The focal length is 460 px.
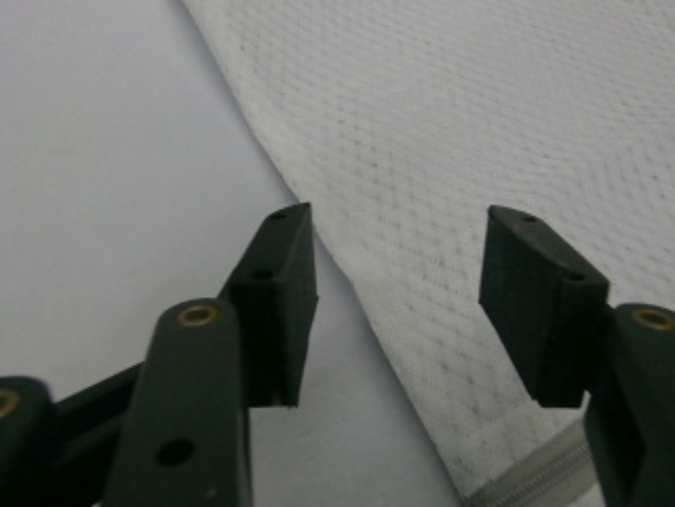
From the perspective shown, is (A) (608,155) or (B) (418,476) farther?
(A) (608,155)

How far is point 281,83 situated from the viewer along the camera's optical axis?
0.19 m

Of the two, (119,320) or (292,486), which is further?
(119,320)

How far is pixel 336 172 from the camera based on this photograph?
16.3 cm

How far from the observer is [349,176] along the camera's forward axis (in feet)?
0.53

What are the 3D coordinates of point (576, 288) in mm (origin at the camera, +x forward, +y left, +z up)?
(73, -40, -6)

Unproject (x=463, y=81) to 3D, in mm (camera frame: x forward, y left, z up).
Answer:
(187, -52, 72)

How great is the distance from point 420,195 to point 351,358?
61 mm

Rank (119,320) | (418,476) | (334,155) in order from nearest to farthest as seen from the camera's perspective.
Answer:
(418,476), (119,320), (334,155)

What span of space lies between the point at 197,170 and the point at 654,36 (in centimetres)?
21.1

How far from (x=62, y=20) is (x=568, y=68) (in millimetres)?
231

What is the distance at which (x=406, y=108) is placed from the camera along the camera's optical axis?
0.18 metres

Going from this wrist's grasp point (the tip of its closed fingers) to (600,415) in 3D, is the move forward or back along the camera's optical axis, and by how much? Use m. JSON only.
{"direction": "back", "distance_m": 0.039}

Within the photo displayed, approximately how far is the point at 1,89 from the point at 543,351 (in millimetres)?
225

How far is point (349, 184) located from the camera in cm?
16.0

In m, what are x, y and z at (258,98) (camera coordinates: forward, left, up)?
(0.186, 0.031, 0.062)

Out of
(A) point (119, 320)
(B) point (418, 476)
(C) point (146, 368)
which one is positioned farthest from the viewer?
(A) point (119, 320)

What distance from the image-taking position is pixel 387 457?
11.4 cm

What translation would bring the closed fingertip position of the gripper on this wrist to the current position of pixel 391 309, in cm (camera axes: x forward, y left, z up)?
(2.3, 0.2, -1.4)

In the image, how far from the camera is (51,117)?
18.6 cm

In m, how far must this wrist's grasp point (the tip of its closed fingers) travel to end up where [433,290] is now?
0.03

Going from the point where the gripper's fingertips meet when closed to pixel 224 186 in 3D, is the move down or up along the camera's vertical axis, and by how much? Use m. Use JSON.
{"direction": "up", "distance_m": 0.025}

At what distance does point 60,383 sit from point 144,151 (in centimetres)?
8.6

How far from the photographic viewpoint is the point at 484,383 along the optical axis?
12.1 centimetres

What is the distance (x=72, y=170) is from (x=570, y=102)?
19.2 cm

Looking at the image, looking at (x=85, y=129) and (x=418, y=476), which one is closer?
(x=418, y=476)

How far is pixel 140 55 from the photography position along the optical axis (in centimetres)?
20.6
